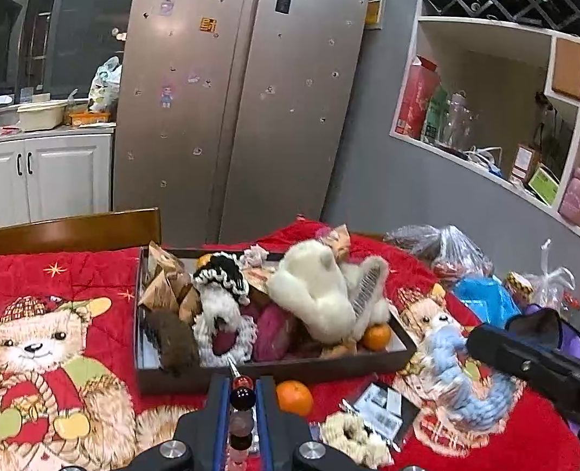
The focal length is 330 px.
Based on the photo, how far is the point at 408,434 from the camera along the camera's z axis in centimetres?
28.1

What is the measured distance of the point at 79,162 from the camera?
53.39 inches

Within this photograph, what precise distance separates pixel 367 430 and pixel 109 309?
320mm

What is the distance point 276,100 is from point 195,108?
31.0 centimetres

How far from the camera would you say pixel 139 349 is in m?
0.28

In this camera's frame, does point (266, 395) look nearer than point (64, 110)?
Yes

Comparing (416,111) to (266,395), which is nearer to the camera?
(266,395)

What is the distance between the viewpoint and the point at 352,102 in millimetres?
1408

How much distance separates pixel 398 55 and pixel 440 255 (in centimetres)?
88.7

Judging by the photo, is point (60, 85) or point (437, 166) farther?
point (60, 85)

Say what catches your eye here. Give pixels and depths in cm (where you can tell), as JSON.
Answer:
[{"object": "mixed bead bracelet", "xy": [241, 412]}, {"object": "dark tray", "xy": [275, 374]}, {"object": "white plush toy", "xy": [318, 295], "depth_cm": 32.5}, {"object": "barcode packet", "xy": [382, 403], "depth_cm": 31.1}]

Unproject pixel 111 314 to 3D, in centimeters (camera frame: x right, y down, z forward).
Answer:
(-20.6, 8.7, 34.0)

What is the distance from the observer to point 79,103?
1.43 m

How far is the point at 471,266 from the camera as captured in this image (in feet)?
2.17

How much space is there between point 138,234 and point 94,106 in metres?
1.26

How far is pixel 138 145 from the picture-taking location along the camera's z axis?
1.10 metres

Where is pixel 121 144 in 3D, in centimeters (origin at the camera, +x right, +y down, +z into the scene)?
(-58.9, -35.4, 107.1)

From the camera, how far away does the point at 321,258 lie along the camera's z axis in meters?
0.33
